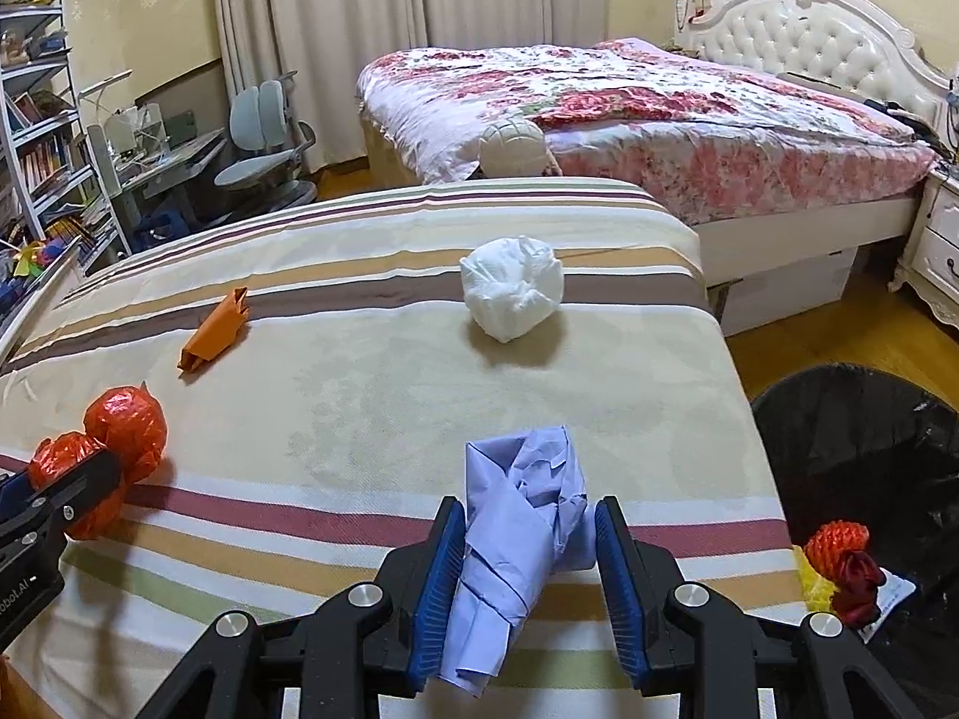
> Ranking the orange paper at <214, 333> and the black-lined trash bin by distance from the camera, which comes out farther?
The black-lined trash bin.
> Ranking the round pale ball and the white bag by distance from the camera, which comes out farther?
The round pale ball.
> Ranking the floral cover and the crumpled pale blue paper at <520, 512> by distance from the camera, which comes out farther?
The floral cover.
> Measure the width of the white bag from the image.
46 mm.
